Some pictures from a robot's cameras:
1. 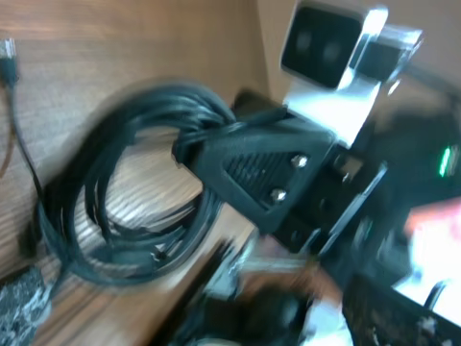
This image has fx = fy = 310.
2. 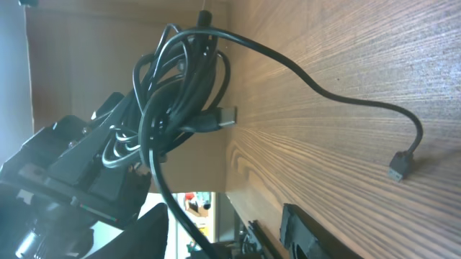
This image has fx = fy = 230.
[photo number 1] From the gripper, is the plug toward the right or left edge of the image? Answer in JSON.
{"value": "left"}
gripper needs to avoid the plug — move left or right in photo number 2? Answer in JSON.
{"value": "left"}
